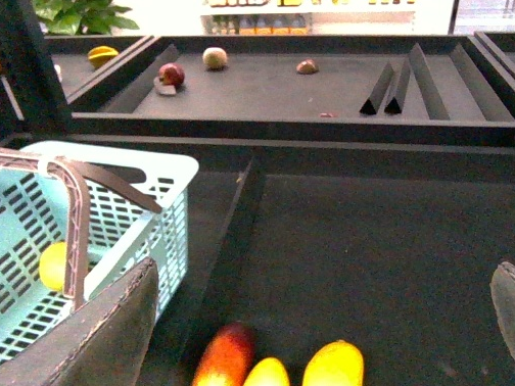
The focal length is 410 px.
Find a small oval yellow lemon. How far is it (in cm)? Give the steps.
Pixel: (53, 257)
Opposite edges: (52, 244), (52, 290)
Apparent span = 290 - 244 = 46 px
True span ~ 6.1 cm
Depth = focal length * true span / apparent span = 410 * 6.1 / 46 = 54.4 cm
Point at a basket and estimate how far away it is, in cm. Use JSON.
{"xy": [19, 209], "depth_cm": 59.0}
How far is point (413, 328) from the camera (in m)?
0.55
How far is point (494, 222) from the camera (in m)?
0.73
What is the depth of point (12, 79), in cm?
87.4
